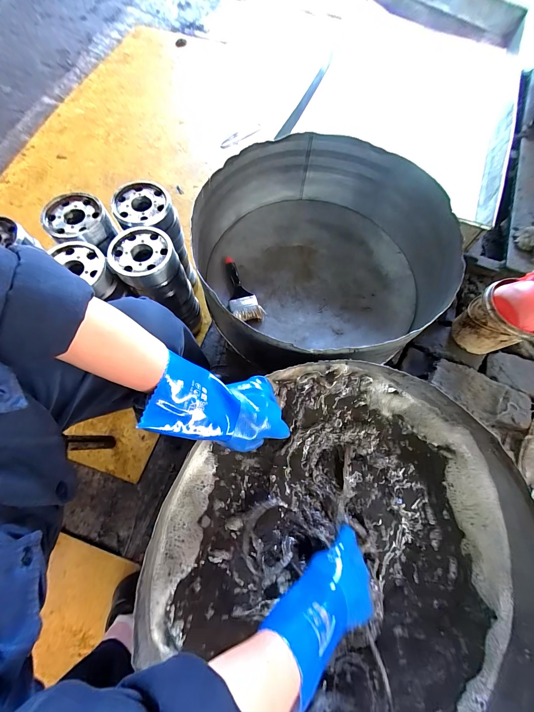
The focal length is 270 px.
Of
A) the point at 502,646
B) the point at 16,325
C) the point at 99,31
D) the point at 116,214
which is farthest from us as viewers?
the point at 99,31

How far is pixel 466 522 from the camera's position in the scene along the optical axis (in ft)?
1.531

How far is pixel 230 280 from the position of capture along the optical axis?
0.724 metres

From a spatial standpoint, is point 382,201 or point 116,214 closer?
point 116,214

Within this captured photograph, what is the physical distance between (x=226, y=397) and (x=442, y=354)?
2.382 ft

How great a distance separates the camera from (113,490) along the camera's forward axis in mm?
719

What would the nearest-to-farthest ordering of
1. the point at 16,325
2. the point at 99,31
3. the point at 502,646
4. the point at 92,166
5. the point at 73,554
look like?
the point at 16,325 → the point at 502,646 → the point at 73,554 → the point at 92,166 → the point at 99,31

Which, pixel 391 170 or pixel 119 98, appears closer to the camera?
pixel 391 170

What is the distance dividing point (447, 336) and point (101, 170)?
1388mm

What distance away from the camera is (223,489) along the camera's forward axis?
462mm

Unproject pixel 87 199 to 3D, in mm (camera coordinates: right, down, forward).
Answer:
(-388, -339, 594)

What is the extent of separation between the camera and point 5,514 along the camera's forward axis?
26.0 centimetres

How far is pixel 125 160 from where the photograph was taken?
1.094 m

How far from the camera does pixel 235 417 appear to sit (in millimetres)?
386

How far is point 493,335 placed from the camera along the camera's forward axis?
28.85 inches

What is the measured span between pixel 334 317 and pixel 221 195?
0.419 meters

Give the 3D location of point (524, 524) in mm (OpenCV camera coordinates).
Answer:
(391, 257, 417)

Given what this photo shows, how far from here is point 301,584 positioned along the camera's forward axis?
37.4 cm

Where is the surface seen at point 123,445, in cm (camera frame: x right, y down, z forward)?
(-39.5, 24.7, 75.7)

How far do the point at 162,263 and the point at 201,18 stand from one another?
1456 millimetres

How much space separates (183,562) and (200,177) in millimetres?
1180

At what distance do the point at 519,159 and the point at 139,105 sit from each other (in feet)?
4.892
